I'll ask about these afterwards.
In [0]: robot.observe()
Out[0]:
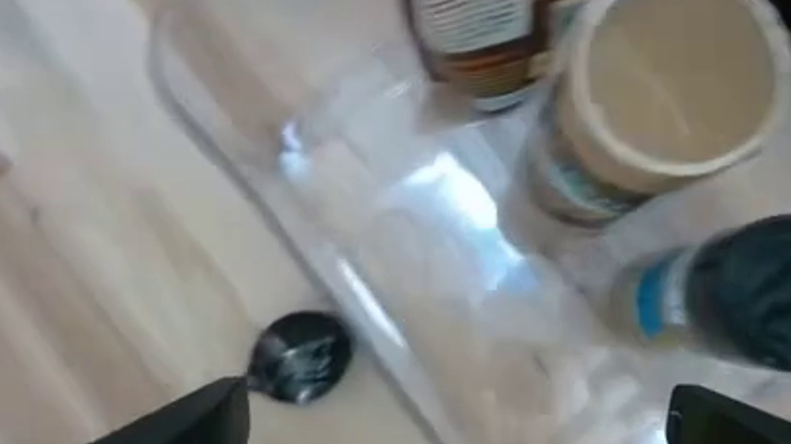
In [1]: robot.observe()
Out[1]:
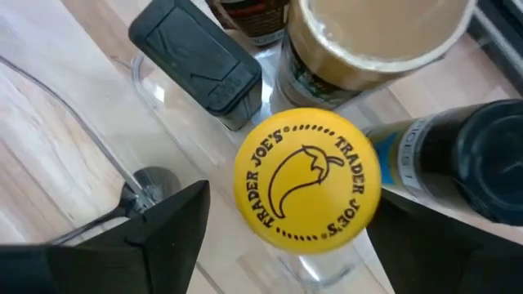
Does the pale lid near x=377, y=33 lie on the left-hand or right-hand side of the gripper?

Right, no doubt.

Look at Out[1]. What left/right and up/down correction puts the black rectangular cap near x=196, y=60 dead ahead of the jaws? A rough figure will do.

I'd say 0.04 meters to the left and 0.05 meters up.

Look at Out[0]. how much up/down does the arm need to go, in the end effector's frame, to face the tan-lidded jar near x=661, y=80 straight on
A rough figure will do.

Moving 0.05 meters up aligns it.

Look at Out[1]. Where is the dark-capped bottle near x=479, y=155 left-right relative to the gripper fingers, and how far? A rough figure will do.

Probably 0.07 meters to the right.

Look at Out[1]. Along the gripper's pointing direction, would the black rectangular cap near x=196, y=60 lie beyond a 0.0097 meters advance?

yes

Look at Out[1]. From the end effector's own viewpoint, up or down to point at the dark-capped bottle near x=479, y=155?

Up from the camera's view.

